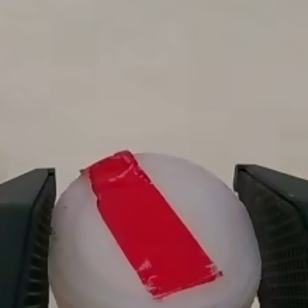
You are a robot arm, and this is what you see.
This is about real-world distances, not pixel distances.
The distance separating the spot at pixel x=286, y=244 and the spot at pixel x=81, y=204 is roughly three centimetres.
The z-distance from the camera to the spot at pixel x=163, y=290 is eight centimetres.
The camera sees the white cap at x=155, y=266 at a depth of eight centimetres.
